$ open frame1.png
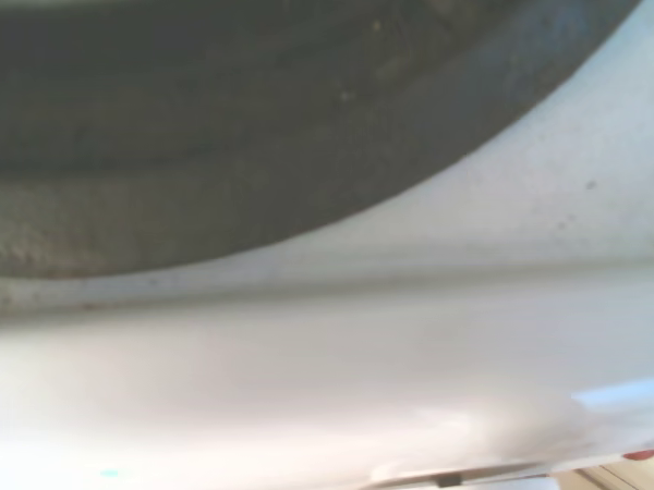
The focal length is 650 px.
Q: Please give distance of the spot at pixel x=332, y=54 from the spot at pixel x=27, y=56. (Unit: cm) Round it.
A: The Euclidean distance from the spot at pixel x=332, y=54 to the spot at pixel x=27, y=56 measures 4 cm.
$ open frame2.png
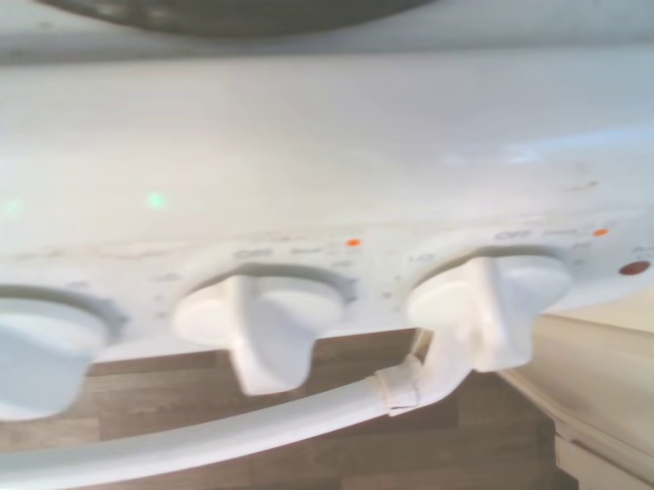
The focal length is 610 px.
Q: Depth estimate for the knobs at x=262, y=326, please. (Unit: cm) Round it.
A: Measured from the camera, the knobs at x=262, y=326 is 16 cm away.
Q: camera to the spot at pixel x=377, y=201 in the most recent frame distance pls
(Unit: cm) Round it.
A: The spot at pixel x=377, y=201 in the most recent frame sits 14 cm from the camera.
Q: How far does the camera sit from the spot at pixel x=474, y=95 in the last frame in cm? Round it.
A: In camera coordinates, the spot at pixel x=474, y=95 in the last frame has a depth of 13 cm.
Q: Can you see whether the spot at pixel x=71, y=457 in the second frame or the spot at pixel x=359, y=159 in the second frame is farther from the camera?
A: As for the spot at pixel x=71, y=457 in the second frame and the spot at pixel x=359, y=159 in the second frame, the farther away is the spot at pixel x=71, y=457 in the second frame.
